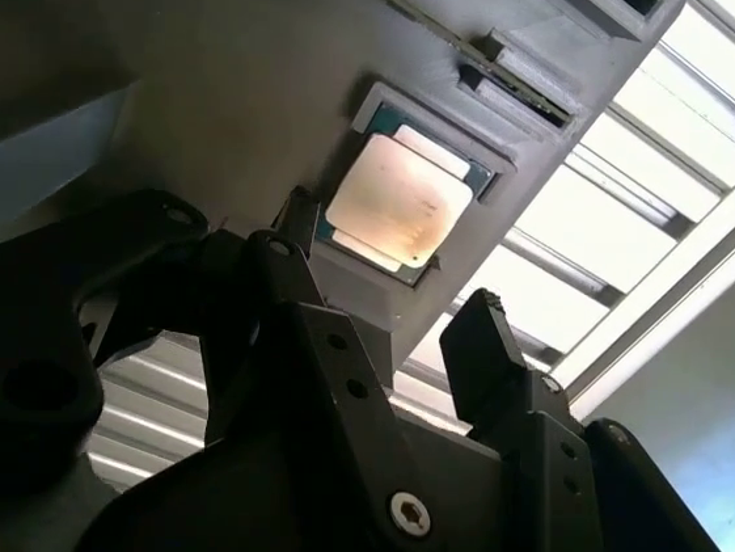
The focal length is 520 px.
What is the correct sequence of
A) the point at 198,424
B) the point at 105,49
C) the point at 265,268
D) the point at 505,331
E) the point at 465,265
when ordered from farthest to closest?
1. the point at 198,424
2. the point at 465,265
3. the point at 105,49
4. the point at 505,331
5. the point at 265,268

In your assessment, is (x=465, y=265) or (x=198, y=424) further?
(x=198, y=424)

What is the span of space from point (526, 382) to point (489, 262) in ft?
0.35

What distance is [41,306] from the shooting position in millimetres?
69

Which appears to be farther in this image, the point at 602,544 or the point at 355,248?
the point at 355,248

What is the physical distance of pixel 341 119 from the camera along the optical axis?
18.2cm

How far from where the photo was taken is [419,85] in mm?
176

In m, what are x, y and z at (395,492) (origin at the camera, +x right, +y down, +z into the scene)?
(0.003, 0.027, 0.064)

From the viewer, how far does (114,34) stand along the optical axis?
6.60 inches

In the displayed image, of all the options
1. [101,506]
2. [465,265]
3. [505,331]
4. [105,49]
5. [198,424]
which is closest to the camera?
[101,506]

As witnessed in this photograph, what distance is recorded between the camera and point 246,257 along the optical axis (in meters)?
0.11

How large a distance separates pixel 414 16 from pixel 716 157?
0.423 ft

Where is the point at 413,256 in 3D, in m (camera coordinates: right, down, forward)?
(0.017, -0.007, 0.193)

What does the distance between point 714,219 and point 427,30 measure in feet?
0.46

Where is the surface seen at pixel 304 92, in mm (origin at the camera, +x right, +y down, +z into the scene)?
(-21, -62, 177)

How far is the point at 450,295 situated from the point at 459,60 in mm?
92

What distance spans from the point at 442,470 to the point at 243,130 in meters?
0.14

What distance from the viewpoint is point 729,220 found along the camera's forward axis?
20.9cm

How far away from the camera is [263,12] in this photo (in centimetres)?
16.5

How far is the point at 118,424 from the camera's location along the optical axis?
266 mm

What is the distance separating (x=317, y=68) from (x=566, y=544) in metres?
0.15

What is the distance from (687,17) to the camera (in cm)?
17.1

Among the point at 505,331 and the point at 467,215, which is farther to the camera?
the point at 467,215
